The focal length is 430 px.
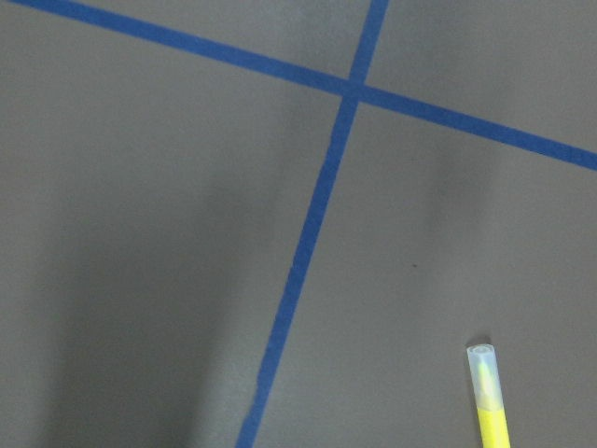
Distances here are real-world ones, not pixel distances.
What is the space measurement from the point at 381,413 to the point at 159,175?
0.185 m

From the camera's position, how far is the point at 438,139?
23.8 cm

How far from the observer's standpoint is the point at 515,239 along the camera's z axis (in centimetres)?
24.5

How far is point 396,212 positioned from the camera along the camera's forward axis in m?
0.241

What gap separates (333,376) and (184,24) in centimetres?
21.1

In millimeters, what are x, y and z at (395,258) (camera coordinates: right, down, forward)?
(54, 20, 243)

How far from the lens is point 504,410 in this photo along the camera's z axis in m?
0.253

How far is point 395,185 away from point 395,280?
2.12 inches

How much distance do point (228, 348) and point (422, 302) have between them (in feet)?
0.373

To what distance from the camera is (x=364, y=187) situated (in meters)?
0.239

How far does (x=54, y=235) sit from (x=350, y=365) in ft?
0.591

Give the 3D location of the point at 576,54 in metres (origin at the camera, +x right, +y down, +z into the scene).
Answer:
(0.153, -0.093, 0.236)

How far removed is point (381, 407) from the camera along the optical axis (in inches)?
9.88

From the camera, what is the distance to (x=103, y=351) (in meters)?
0.242

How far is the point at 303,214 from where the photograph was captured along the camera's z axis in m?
0.239

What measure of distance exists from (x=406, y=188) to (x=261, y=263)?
0.091 metres

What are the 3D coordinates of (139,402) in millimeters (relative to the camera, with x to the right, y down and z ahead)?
(-91, 103, 246)

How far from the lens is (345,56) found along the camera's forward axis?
0.761 feet
